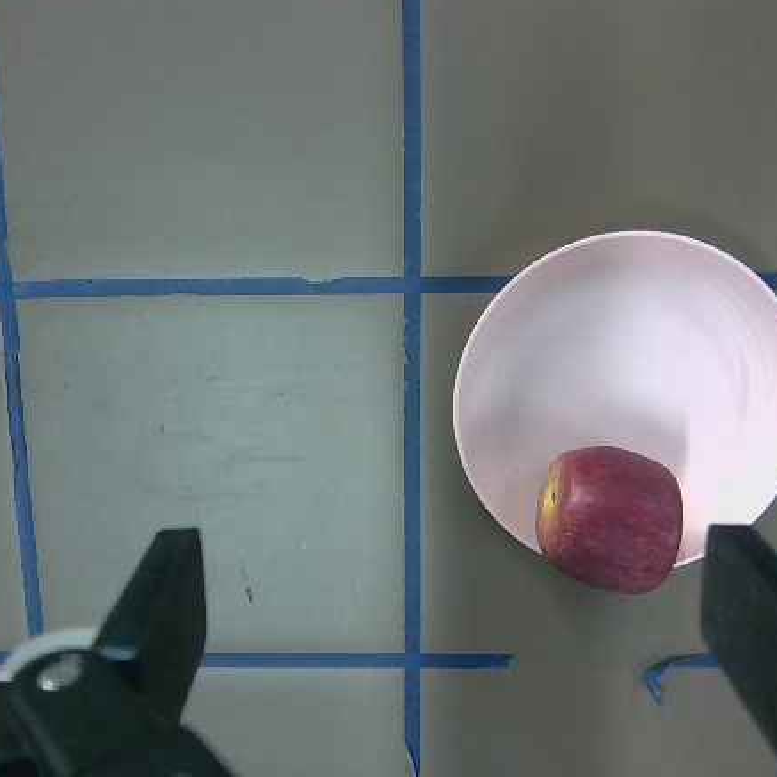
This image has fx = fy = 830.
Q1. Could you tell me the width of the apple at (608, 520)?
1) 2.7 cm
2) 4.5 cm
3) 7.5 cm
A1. 3)

